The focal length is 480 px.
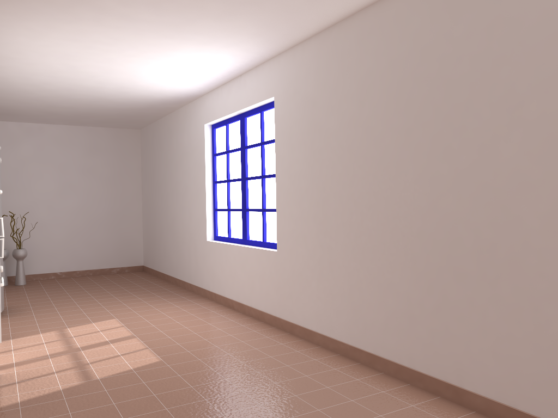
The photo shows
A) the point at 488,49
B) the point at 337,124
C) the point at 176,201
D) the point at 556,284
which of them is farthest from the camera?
the point at 176,201

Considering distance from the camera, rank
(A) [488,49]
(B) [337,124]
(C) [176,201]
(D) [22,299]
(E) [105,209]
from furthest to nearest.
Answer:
(E) [105,209] > (C) [176,201] > (D) [22,299] > (B) [337,124] > (A) [488,49]

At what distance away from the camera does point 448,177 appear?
277 cm

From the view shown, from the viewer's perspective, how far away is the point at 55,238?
7.83m

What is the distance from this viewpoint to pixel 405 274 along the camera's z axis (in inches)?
121

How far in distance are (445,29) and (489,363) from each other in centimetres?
187

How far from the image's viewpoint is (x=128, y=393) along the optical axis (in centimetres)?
297

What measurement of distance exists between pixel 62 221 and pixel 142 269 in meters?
1.55

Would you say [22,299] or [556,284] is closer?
[556,284]

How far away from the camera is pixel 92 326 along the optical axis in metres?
4.67

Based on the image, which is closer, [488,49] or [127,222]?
[488,49]

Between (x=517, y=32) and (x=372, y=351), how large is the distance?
2.17 m

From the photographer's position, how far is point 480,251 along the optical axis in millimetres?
2594

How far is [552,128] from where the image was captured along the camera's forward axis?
224cm

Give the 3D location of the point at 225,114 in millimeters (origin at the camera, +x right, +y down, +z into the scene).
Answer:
(-600, -1056, 5400)

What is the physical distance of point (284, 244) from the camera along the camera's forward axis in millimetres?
4359

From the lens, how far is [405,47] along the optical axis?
3.03 meters

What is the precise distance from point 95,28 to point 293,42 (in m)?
1.55

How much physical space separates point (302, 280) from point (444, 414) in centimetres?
173

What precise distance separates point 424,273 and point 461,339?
1.42 ft

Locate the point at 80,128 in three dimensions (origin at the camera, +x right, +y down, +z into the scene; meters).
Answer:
(-3.29, -1.34, 8.02)

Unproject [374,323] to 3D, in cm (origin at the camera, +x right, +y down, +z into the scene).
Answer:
(66, 79, 334)

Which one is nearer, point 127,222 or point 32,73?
point 32,73
